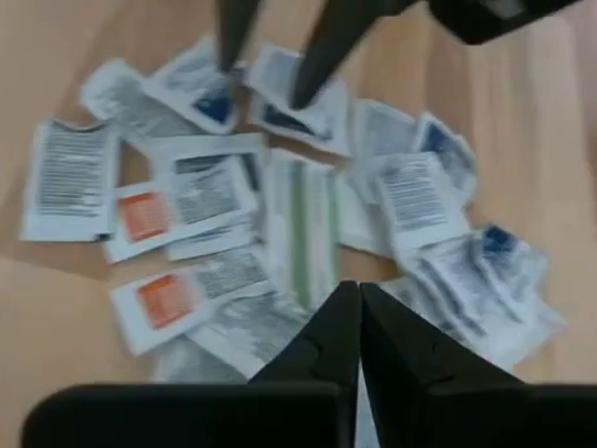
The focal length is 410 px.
Of the surface at (42, 420) and the surface at (385, 81), the one nearer the lens is the surface at (42, 420).
The camera's distance to the surface at (475, 74) comes out to 27.2 cm.
The vector from the surface at (475, 74) to the surface at (42, 420) has a length of 29.8 cm.
Between the surface at (337, 91) and the surface at (466, 15), the one that comes first in depth is the surface at (466, 15).
The z-distance from the camera to the surface at (382, 337) is 7.8 cm.
The segment joining the surface at (337, 91) and the surface at (382, 337) has a length of 17.6 cm.
The distance from the camera to the surface at (161, 84) is 19.3 cm.
